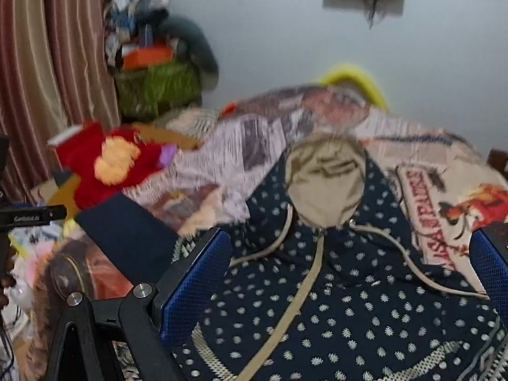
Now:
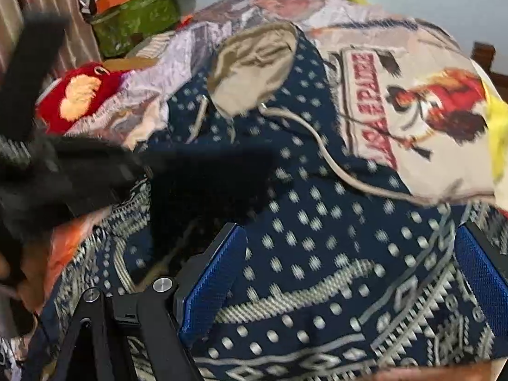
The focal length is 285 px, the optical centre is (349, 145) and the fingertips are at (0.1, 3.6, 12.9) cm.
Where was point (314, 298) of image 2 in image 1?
[417, 372]
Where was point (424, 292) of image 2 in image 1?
[497, 356]
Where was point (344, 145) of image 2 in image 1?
[422, 256]
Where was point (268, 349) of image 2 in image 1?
out of view
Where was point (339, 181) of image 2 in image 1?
[421, 284]
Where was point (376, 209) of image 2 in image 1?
[453, 304]
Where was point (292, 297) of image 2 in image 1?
[401, 374]
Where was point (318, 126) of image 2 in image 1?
[399, 240]
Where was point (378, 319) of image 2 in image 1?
[469, 378]
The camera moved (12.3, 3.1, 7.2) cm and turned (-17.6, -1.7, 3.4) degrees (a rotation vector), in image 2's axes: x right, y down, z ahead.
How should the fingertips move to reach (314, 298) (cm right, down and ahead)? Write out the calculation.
Same point in image 1: (417, 372)
Lens distortion: too large to triangulate
Depth by eye: about 21.3 cm
Right of the camera: about -2.9 cm
Down from the camera: about 12.8 cm
Offset = (right, down, depth) - fingertips = (-2.9, 12.8, 21.3) - (0.1, 3.6, 12.9) = (-3.0, 9.2, 8.4) cm
Between the fingers? no
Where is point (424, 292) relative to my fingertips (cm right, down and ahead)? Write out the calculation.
Same point in image 1: (497, 356)
Lens distortion: too large to triangulate
Depth by eye: about 19.8 cm
Right of the camera: about 5.9 cm
Down from the camera: about 11.6 cm
Offset = (right, down, depth) - fingertips = (5.9, 11.6, 19.8) - (0.1, 3.6, 12.9) = (5.8, 8.0, 6.9) cm
Between the fingers? no
